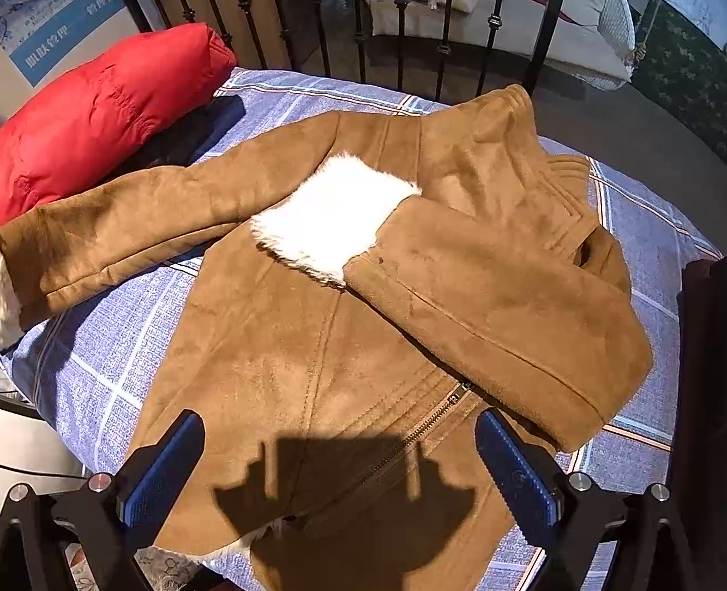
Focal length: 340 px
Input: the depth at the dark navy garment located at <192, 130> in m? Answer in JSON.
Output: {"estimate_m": 0.40}
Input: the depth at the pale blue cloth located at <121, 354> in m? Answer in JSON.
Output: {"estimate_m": 0.31}
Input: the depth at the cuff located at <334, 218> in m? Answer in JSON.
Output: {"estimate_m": 0.31}
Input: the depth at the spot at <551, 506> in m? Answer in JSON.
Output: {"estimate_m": 0.06}
